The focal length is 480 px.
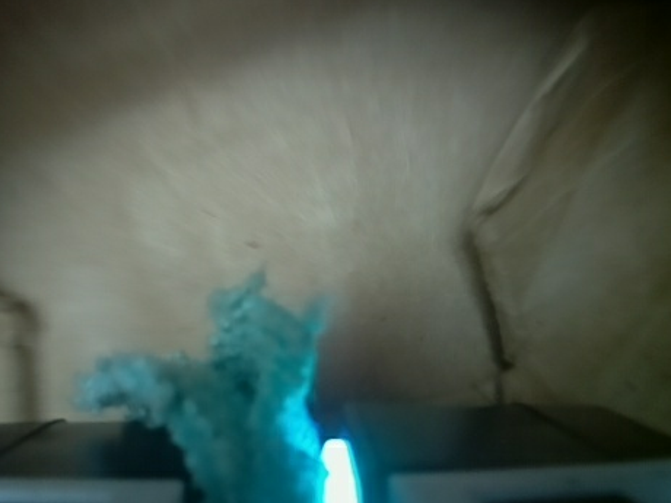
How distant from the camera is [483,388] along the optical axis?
0.096 metres

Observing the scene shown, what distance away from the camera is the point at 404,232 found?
0.096 meters

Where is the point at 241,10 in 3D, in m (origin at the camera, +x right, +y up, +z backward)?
(-0.018, 0.046, -0.091)

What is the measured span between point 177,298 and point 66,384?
0.031 m

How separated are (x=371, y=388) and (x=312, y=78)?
6.2cm

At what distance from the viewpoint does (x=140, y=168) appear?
95 mm

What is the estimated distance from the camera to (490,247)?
0.315 feet

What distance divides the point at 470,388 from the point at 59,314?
0.282 feet

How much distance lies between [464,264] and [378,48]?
0.045 metres

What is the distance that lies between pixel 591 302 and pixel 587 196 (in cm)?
2.0

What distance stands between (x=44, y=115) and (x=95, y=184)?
0.057 ft

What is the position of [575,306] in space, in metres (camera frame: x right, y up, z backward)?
(0.046, -0.011, -0.096)

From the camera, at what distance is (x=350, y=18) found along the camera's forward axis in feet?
0.309

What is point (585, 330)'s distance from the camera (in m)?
0.096

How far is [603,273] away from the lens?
96 mm

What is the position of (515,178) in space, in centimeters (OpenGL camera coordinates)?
(3.4, 1.4, -9.6)

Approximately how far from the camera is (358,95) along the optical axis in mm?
96

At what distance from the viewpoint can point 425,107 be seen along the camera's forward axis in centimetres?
9.6
